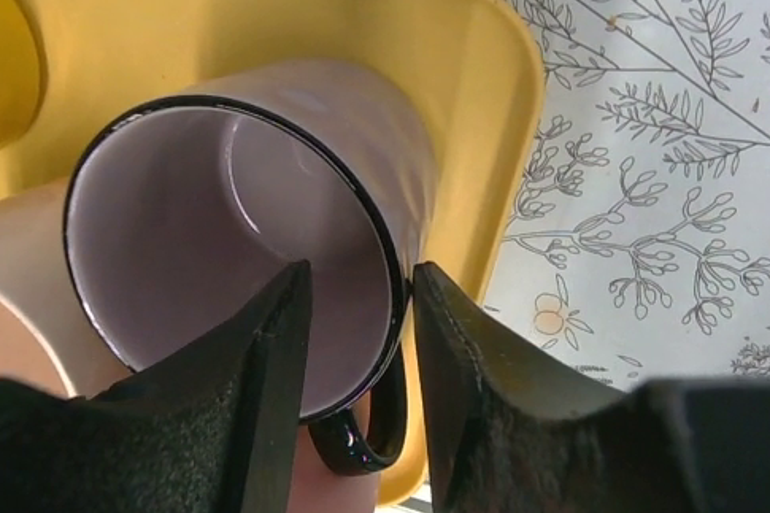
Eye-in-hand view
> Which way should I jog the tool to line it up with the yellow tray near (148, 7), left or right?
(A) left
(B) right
(A) left
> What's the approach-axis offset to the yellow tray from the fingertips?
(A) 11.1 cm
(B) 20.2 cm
(A) 11.1 cm
